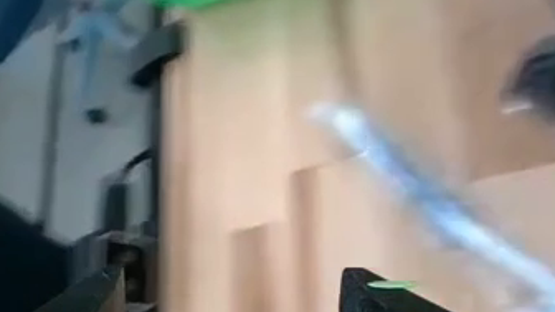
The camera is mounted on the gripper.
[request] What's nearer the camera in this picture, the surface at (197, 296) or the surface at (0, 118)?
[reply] surface at (197, 296)
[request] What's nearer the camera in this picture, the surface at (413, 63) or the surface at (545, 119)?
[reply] surface at (545, 119)
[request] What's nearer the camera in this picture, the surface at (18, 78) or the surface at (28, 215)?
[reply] surface at (28, 215)
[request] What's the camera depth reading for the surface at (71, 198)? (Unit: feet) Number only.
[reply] 6.1
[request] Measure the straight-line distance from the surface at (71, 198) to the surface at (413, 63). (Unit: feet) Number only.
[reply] 5.8
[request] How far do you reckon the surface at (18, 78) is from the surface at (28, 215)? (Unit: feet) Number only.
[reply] 2.5
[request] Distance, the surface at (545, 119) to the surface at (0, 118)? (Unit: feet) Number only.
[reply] 8.5
